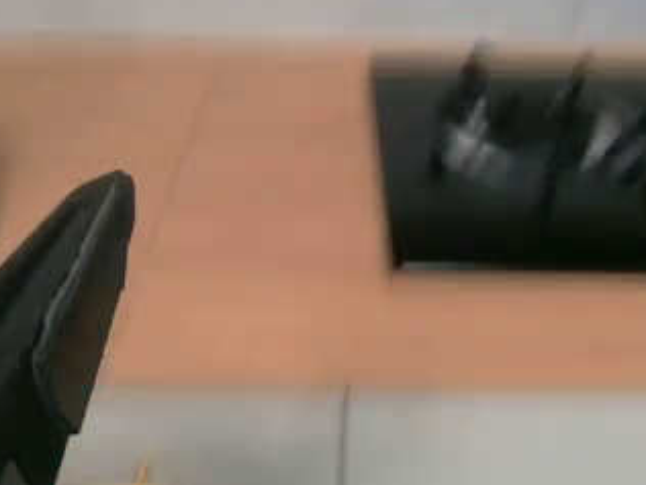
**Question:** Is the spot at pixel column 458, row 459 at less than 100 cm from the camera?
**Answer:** yes

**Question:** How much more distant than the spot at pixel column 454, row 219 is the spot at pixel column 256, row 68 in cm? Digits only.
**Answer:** 22.5

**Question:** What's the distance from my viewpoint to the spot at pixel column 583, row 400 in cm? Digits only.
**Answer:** 41.4

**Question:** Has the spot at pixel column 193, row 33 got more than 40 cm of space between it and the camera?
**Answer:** yes

